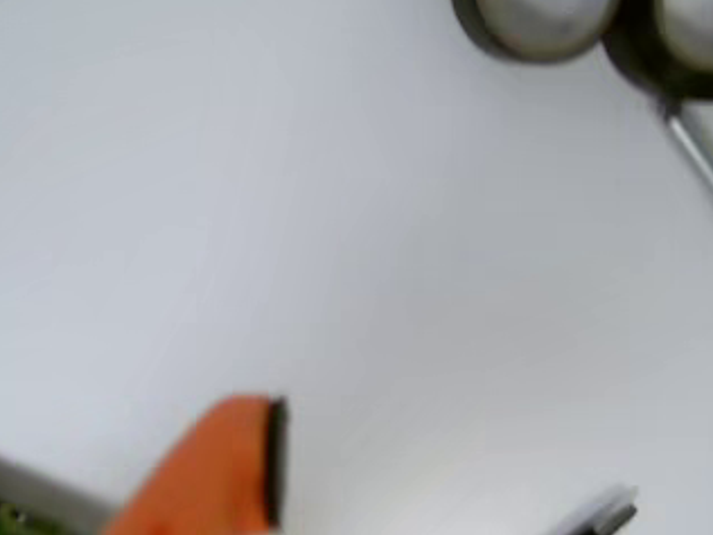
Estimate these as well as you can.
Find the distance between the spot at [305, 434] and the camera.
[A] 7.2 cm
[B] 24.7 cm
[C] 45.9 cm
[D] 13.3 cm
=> [B]
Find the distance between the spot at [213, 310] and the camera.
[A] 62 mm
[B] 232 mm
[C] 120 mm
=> [B]
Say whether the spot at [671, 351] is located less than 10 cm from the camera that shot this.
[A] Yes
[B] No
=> [B]
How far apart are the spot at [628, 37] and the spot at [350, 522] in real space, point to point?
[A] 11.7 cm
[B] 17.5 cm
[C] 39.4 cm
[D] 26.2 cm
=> [B]
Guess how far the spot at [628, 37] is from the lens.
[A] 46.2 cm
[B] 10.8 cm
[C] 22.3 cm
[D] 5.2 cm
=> [C]
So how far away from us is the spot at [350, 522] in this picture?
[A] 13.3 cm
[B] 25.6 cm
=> [B]
